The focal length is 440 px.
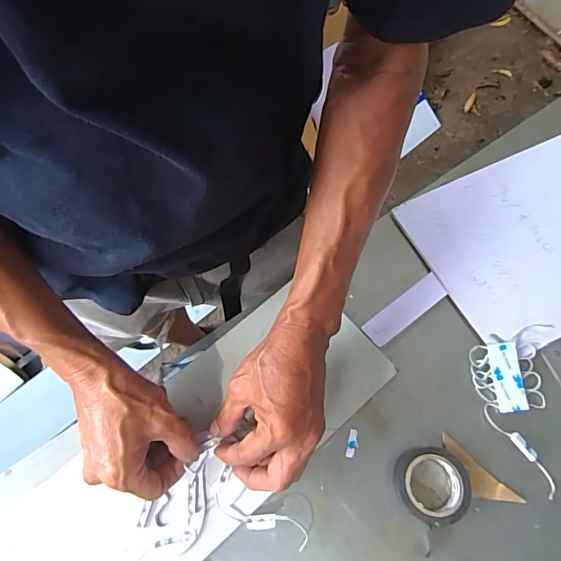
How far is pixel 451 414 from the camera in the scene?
431mm

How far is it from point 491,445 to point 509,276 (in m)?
0.174

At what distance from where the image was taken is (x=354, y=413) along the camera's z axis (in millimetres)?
424

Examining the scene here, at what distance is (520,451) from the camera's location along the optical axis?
41.4 cm

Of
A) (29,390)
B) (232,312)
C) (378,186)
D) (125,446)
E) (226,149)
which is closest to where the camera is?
(226,149)

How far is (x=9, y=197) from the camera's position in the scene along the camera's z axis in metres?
0.279

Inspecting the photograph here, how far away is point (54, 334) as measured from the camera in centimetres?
32.1

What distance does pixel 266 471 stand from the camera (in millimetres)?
362

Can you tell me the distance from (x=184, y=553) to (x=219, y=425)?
0.107 m

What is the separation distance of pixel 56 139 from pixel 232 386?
0.748 feet

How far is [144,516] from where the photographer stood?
0.374 meters

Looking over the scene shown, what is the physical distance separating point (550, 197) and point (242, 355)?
397 millimetres

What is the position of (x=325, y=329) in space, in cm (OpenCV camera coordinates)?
(3.7, 4.1, 37.3)

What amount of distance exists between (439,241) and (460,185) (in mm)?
76

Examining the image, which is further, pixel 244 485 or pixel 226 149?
pixel 244 485

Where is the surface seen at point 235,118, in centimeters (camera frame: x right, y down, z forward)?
(-3.0, -10.7, 28.4)

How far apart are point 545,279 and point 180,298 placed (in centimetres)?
39.3

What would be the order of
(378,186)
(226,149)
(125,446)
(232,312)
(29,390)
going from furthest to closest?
(29,390) → (232,312) → (378,186) → (125,446) → (226,149)

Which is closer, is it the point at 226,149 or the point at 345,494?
the point at 226,149

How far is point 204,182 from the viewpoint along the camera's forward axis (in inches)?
11.68

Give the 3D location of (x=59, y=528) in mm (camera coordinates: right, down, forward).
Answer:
(-192, 215, 376)

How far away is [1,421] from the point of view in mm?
1046

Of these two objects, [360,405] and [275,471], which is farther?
[360,405]
